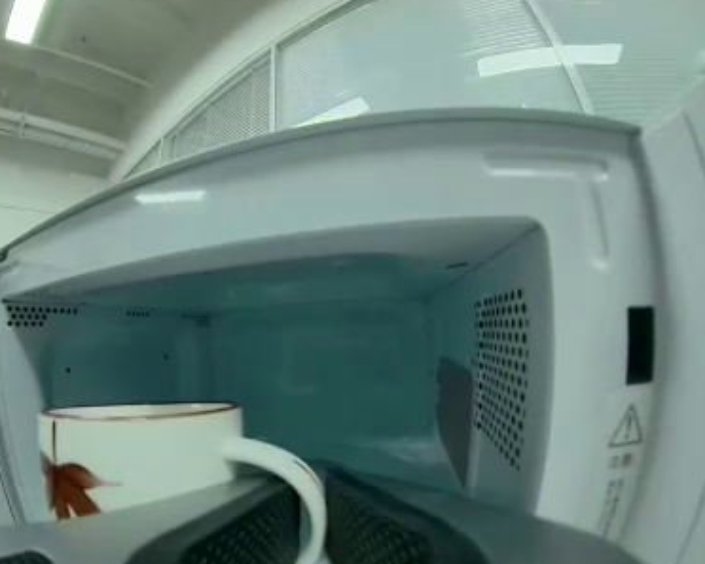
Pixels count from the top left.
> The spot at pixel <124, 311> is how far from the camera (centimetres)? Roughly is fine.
About 22 centimetres.
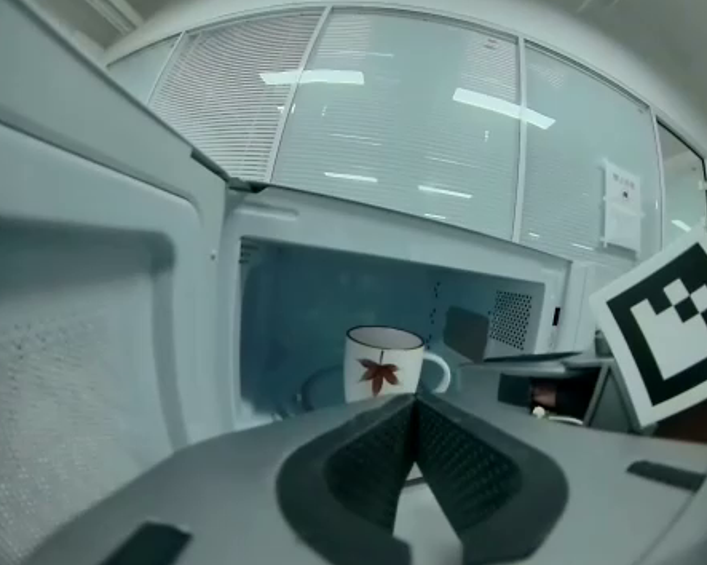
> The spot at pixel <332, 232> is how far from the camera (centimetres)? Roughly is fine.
About 16 centimetres.
